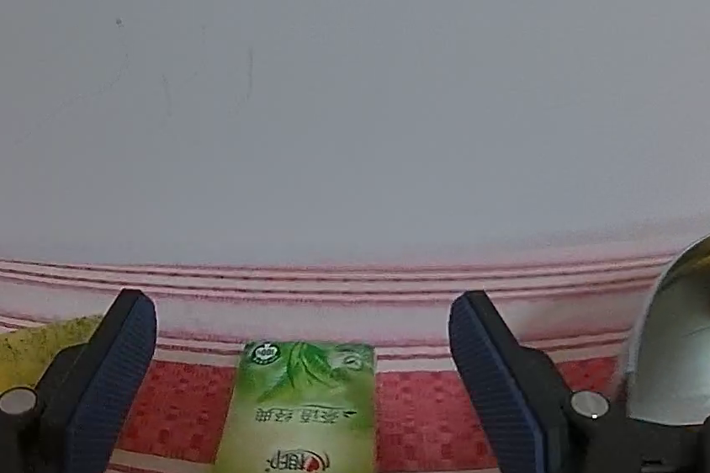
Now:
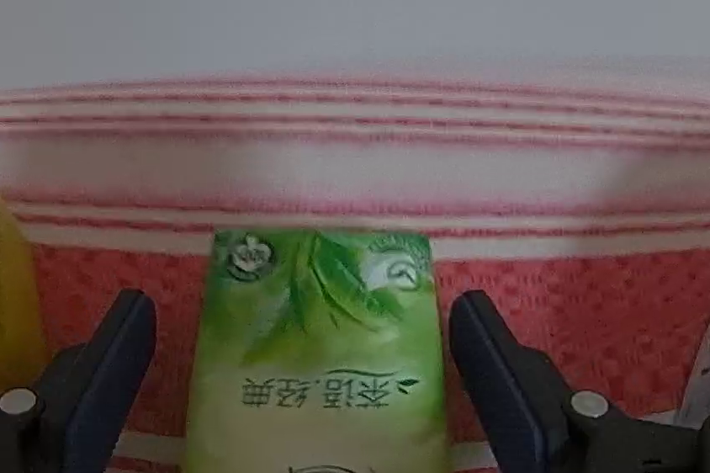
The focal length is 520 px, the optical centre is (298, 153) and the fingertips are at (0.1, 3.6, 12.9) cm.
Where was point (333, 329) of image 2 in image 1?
[309, 386]
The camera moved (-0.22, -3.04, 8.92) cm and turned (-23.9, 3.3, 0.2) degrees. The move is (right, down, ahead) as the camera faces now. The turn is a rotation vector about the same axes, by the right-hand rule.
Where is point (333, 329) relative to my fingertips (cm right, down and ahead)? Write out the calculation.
In image 1: (309, 386)
Lens distortion: too large to triangulate
Depth ≈ 11.0 cm
Right of the camera ≈ 0.8 cm
Down from the camera ≈ 3.9 cm
Offset = (right, down, depth) - fingertips = (0.8, 3.9, 11.0) - (0.1, 3.6, 12.9) = (0.7, 0.3, -1.9) cm
Between the fingers? yes
